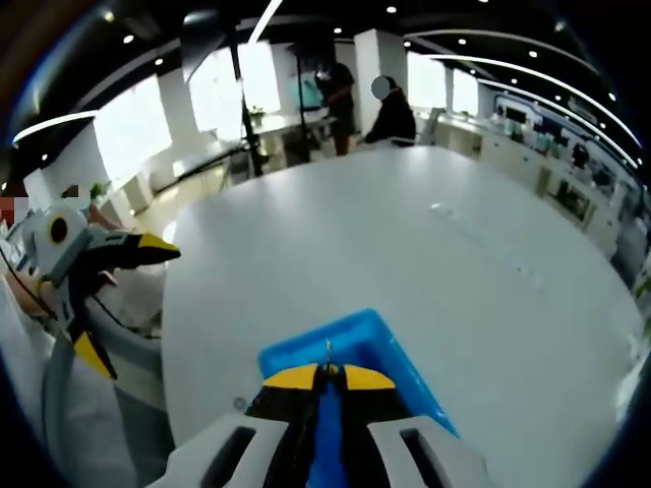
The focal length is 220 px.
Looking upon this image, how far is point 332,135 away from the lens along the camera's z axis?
2.182m

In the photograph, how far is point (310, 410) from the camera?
0.200 ft

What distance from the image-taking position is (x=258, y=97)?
2.878 meters

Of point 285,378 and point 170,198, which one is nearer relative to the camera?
point 285,378

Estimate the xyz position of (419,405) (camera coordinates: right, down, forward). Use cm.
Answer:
(8.4, 13.4, 15.2)

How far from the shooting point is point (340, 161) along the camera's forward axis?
2.291 ft

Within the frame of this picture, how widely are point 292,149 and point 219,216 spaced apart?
224.6 cm

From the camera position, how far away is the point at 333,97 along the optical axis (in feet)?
5.603

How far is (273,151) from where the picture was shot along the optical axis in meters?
2.543

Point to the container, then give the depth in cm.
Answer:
(407,391), 17.0 cm

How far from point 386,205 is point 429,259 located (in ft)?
0.591

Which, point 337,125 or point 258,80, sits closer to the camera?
point 337,125

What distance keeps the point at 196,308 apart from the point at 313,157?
226.6 centimetres

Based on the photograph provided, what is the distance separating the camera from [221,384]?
202 millimetres

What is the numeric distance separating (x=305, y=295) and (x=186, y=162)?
0.749 meters

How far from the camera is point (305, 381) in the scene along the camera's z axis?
0.264 ft

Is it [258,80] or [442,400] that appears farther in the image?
[258,80]

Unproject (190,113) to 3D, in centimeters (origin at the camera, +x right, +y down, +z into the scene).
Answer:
(-240.0, -255.1, 252.8)
